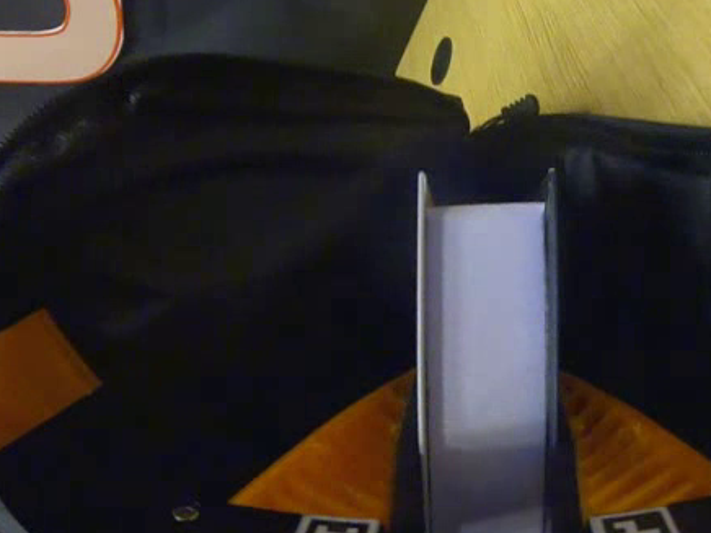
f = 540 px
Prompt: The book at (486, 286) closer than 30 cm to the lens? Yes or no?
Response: Yes.

